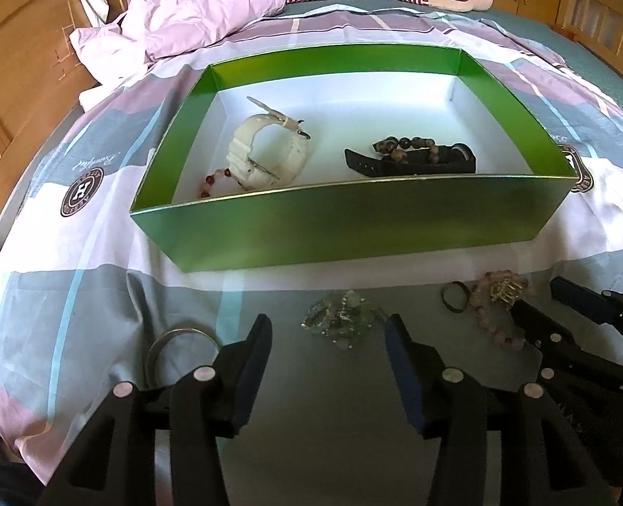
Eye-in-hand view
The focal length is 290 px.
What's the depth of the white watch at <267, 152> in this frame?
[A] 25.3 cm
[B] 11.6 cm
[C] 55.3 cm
A
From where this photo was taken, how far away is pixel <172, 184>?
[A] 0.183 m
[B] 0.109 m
A
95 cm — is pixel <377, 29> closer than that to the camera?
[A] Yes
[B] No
A
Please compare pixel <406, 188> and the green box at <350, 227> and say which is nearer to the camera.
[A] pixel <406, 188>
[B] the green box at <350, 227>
A
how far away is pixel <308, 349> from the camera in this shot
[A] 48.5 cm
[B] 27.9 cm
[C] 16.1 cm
C
